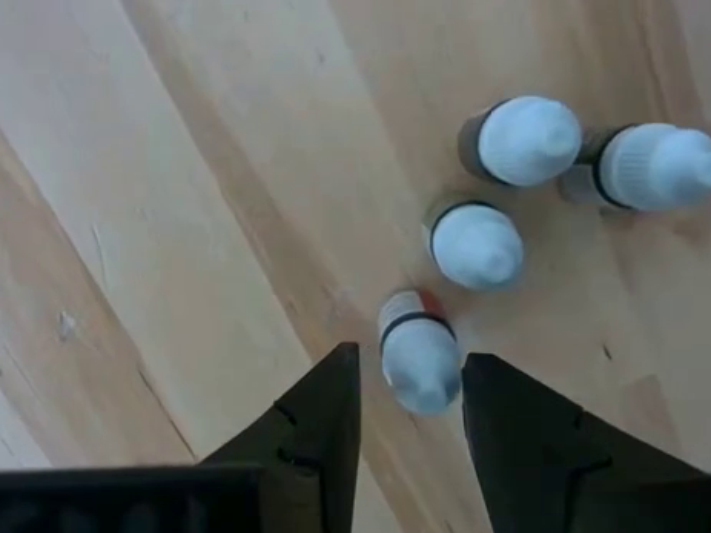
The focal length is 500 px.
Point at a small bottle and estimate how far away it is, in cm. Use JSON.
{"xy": [653, 166], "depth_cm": 9.3}
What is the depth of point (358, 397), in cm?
8.6
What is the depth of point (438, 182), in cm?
13.3
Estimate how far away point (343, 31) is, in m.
0.124
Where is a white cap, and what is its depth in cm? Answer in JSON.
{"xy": [530, 137], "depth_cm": 8.9}
